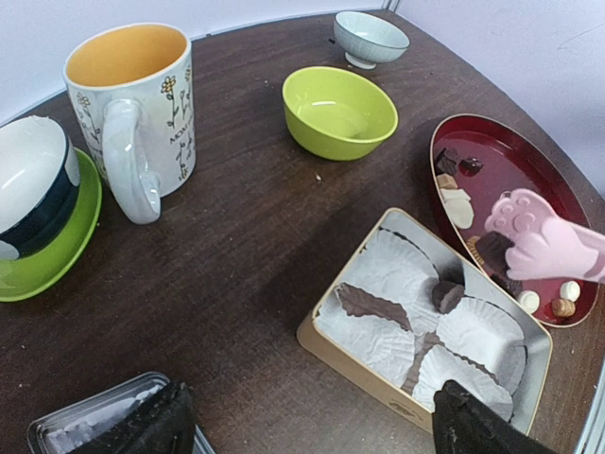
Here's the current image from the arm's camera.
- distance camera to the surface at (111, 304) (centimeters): 19.7
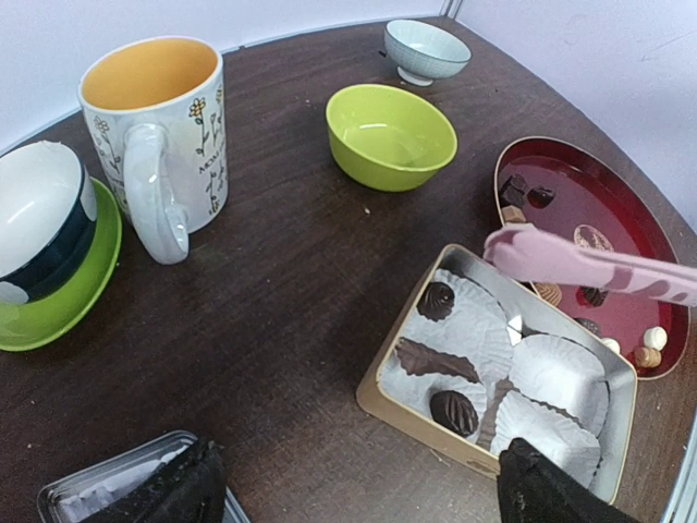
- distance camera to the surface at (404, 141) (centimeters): 33.2
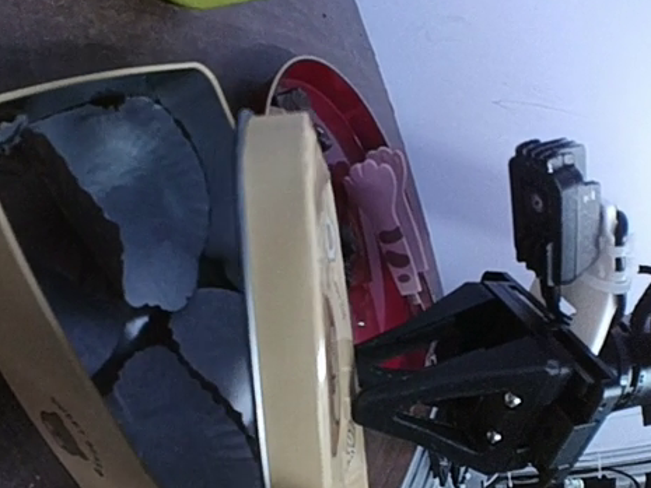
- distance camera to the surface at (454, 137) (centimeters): 70.1
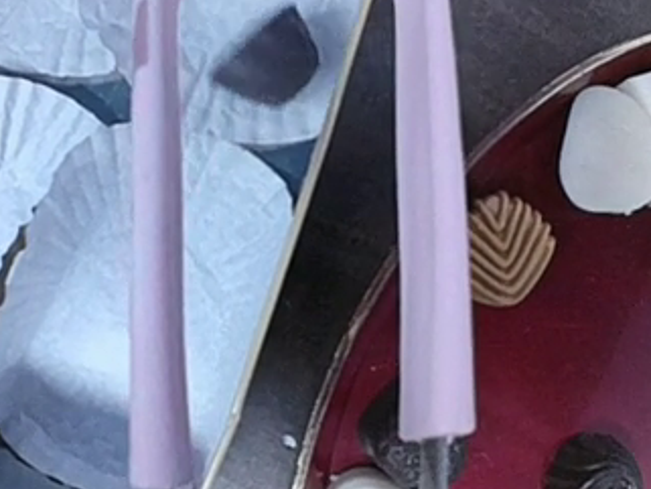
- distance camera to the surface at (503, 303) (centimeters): 17.4
